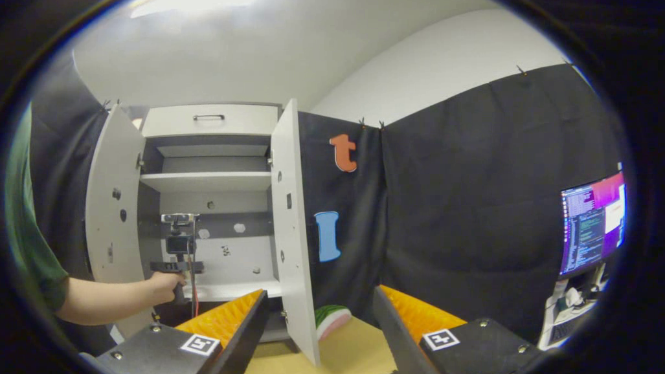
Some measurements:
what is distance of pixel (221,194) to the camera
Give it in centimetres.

Approximately 82.9 centimetres.

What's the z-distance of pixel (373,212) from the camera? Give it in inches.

Roughly 50.0 inches.

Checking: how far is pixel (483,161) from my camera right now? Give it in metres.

About 0.865 metres.

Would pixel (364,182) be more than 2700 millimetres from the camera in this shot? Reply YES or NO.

NO

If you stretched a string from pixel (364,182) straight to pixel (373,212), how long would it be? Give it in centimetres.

Best guess: 22.0 centimetres.

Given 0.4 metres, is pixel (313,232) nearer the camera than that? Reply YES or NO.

NO

